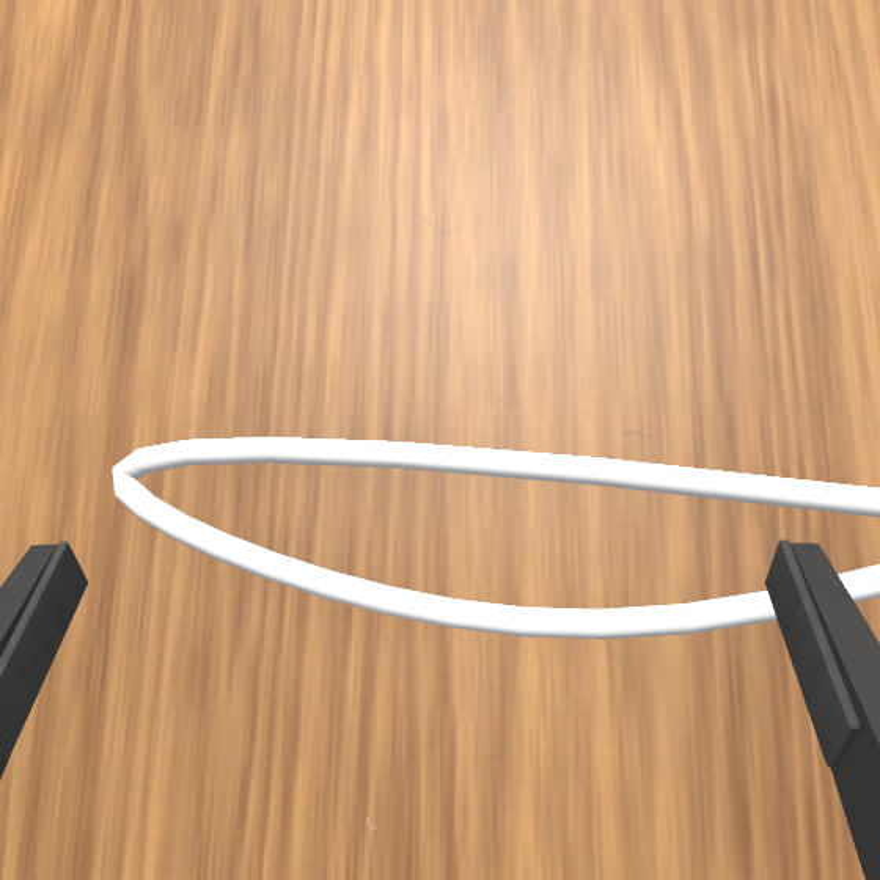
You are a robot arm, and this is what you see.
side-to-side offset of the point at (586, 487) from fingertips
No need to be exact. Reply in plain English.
The sideways correction needed to align the end effector with the point at (586, 487) is 0.03 m right.
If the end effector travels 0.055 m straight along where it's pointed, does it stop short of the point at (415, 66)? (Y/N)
Y
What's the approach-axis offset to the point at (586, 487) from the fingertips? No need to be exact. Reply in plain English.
Along where the gripper points, the separation between its tips and the point at (586, 487) is 0.02 m.
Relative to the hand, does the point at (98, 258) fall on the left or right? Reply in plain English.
To line up with the point at (98, 258), the gripper must shift left.
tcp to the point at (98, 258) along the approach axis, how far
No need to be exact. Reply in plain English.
Moving straight along its axis, the tool tip reaches the level of the point at (98, 258) after 0.07 m.
